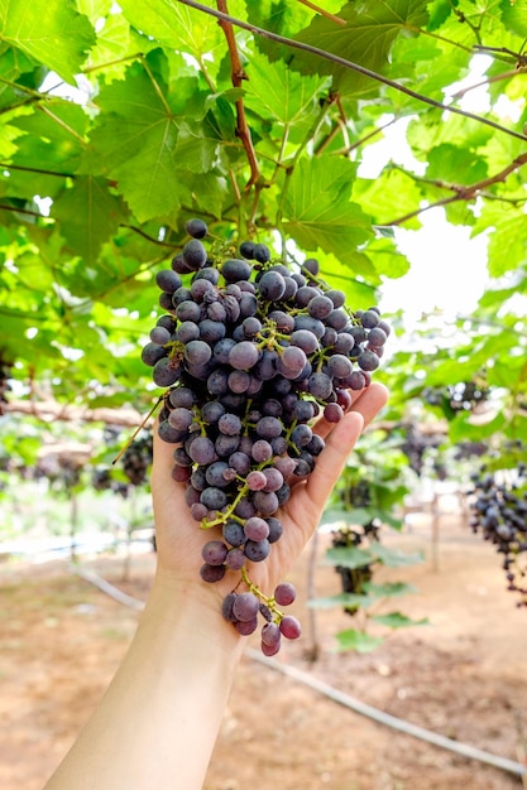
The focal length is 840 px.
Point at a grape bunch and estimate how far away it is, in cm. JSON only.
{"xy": [252, 400], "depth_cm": 43.0}
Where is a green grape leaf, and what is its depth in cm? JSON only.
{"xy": [144, 145], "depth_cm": 50.2}
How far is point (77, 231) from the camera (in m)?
0.597
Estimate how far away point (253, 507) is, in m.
0.426
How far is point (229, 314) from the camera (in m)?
0.411
